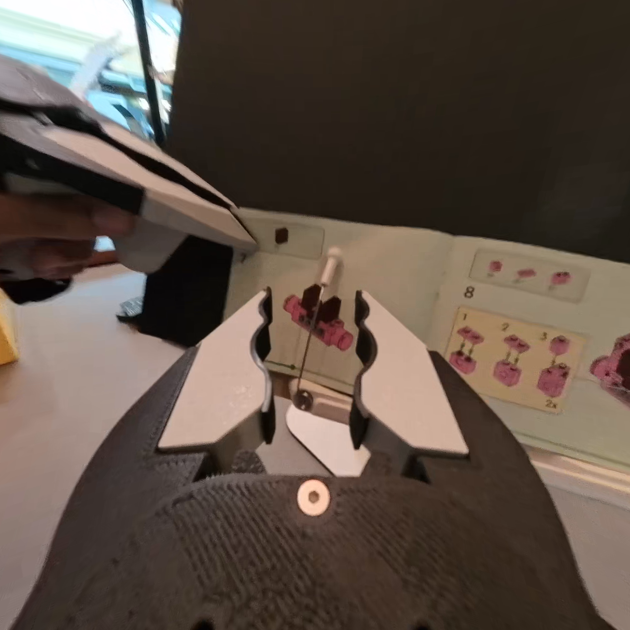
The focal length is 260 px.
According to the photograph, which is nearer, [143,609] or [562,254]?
[143,609]

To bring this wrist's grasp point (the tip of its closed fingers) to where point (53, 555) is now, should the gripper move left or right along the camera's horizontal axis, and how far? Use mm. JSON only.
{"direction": "left", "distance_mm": 45}

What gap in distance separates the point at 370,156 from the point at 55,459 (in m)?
0.370

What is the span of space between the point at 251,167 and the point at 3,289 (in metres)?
0.169

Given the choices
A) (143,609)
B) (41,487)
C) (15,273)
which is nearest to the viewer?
(143,609)

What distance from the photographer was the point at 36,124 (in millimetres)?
110

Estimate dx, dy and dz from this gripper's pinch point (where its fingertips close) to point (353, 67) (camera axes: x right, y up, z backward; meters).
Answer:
(0.023, 0.131, -0.003)

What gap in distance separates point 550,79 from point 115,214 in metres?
0.224

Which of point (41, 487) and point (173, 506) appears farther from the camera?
point (41, 487)

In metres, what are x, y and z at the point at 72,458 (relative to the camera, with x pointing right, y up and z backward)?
(-0.229, -0.135, -0.249)

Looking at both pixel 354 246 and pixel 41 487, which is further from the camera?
pixel 41 487

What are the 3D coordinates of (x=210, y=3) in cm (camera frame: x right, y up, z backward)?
(-6.6, 19.6, -16.6)

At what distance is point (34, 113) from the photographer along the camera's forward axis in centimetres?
11.3

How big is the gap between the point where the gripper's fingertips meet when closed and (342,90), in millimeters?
122

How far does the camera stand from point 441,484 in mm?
56

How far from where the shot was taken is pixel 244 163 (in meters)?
0.173

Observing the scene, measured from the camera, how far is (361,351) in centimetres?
10.9

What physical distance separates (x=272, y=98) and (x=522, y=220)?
6.42 inches

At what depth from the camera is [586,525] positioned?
246 millimetres

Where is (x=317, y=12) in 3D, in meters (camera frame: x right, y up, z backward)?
(0.001, 0.181, -0.158)

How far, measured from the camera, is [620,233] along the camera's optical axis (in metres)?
0.128

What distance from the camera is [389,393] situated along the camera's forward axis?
0.247 ft

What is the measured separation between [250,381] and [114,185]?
10.9 centimetres

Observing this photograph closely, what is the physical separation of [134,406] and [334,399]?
0.352 feet

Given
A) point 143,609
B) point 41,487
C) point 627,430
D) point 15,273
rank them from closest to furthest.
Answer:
point 143,609 < point 627,430 < point 15,273 < point 41,487

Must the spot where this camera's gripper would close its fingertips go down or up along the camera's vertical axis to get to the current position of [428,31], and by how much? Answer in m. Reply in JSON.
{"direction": "up", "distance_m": 0.138}

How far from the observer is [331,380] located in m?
0.165
